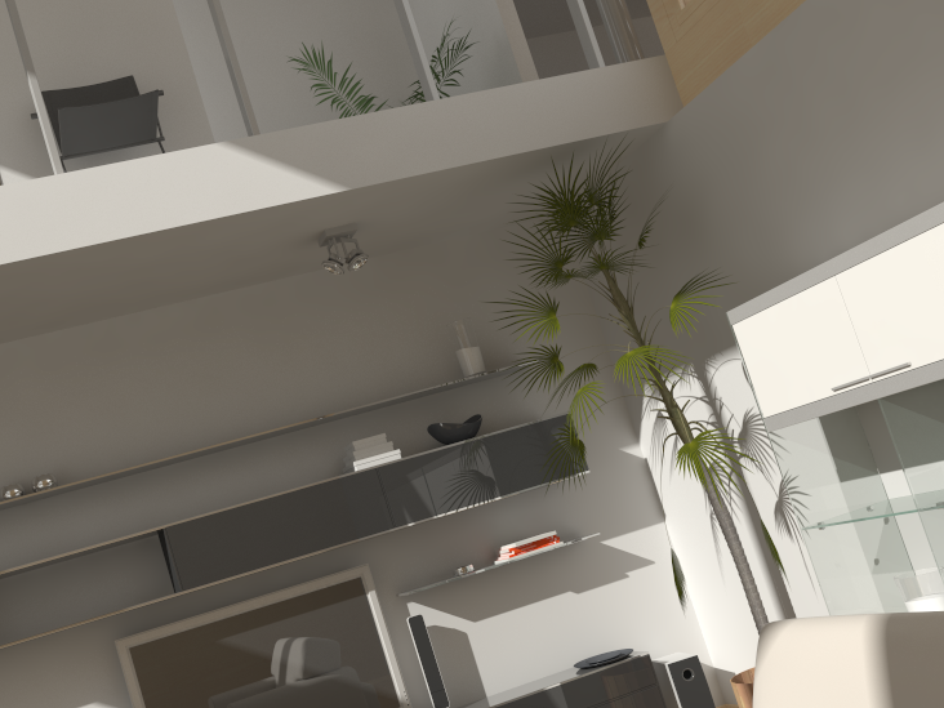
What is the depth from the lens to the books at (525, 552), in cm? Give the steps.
Edge pixels: (496, 559), (562, 542)
Actual size across the view ≈ 33.1 cm
Size in the image = √((562 − 496)² + (559 − 542)²) = 68 px
Focal length ≈ 1140 px
Depth = focal length × actual size ÷ size in the image = 1140 × 33.1 ÷ 68 = 554.9 cm
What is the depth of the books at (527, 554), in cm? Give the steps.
Edge pixels: (493, 565), (567, 542)
Actual size across the view ≈ 37.9 cm
Size in the image = √((567 − 493)² + (565 − 542)²) = 77 px
Depth = focal length × actual size ÷ size in the image = 1140 × 37.9 ÷ 77 = 561.1 cm
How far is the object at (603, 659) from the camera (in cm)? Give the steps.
Edge pixels: (574, 667), (633, 652)
Actual size across the view ≈ 29.0 cm
Size in the image = √((633 − 574)² + (667 − 652)²) = 61 px
Depth = focal length × actual size ÷ size in the image = 1140 × 29.0 ÷ 61 = 542.0 cm
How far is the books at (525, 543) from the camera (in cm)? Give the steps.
Edge pixels: (498, 554), (558, 536)
Actual size across the view ≈ 30.4 cm
Size in the image = √((558 − 498)² + (554 − 536)²) = 63 px
Depth = focal length × actual size ÷ size in the image = 1140 × 30.4 ÷ 63 = 550.1 cm
